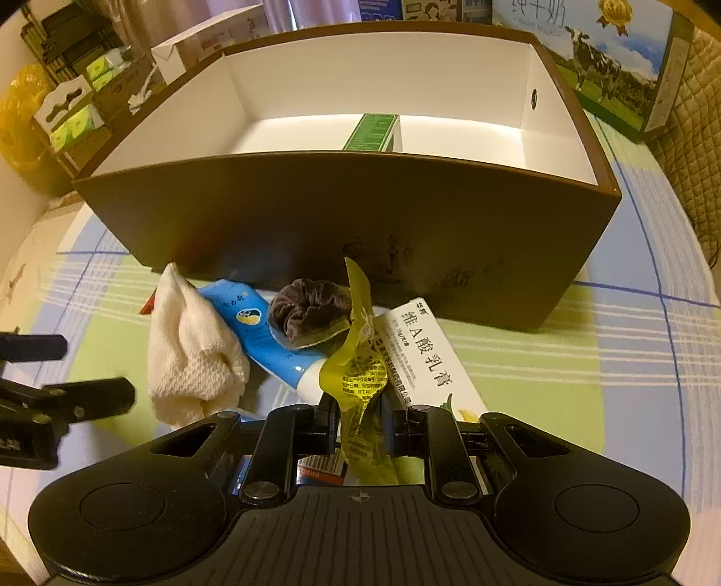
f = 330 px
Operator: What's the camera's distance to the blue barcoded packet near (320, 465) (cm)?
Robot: 15
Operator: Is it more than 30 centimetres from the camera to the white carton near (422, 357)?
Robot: No.
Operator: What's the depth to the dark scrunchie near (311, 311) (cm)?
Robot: 19
